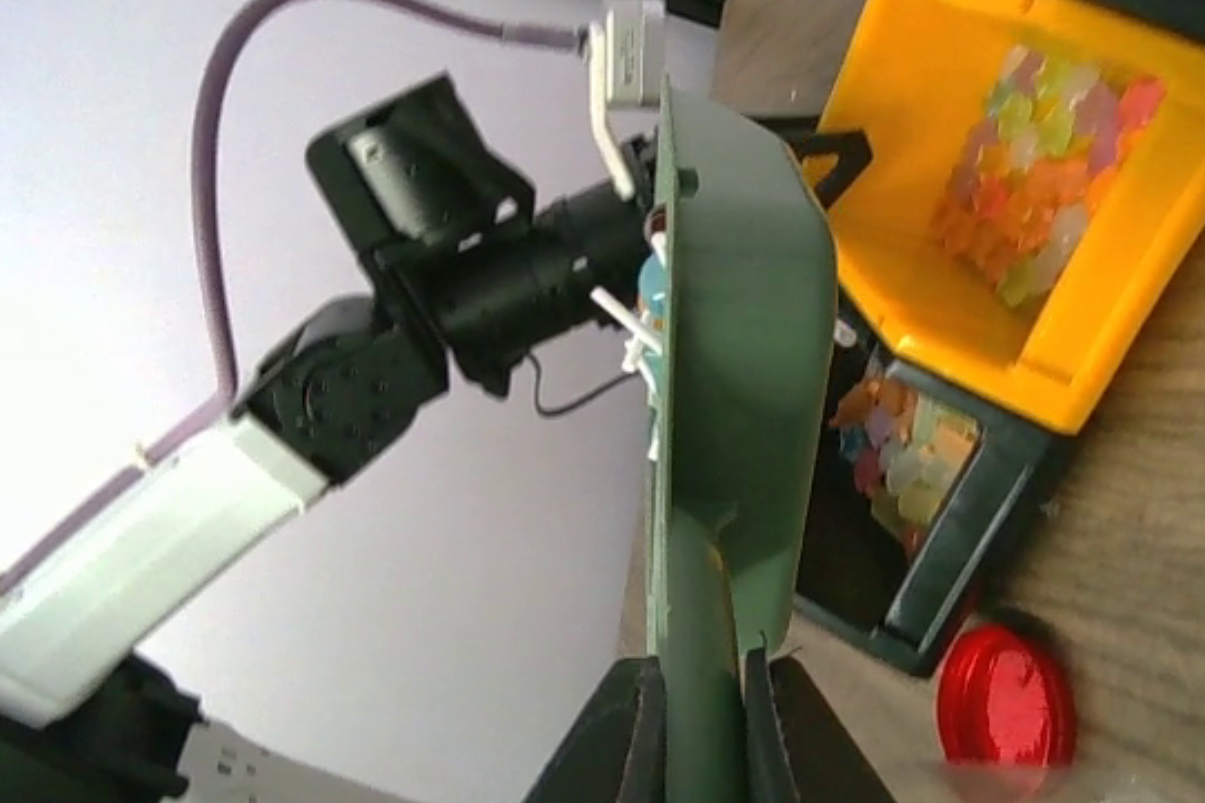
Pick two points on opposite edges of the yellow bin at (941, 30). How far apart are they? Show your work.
Physical span: about 12.2 cm
Edge pixels: (939, 374), (1094, 7)
Span in the image = sqrt((1094 - 939)^2 + (374 - 7)^2) = 398 px
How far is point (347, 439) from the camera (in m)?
0.376
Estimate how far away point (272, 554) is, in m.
0.780
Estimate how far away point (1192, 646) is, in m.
0.266
